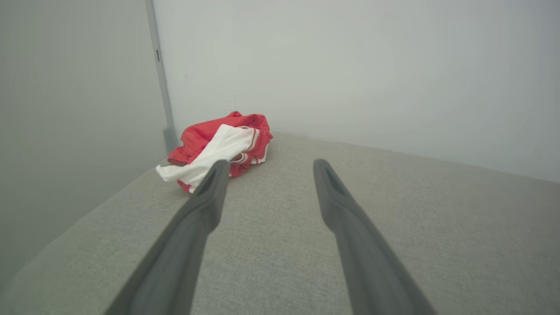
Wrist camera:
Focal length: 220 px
Looking at this photo, what's the depth of the spot at pixel 150,221 (cm)?
28
How far back from the lens is the spot at pixel 453,290 (cm)?
20
Give an estimate of the distance between the spot at pixel 113,246 and the spot at pixel 284,246. Answer in cm.
20
What is the depth value of the spot at pixel 400,238 (cm)?
25
I'd like the distance from the camera to the spot at pixel 113,246. Answer in cm.
25
farther from camera: the spot at pixel 284,246 or the spot at pixel 185,29?
spot at pixel 185,29
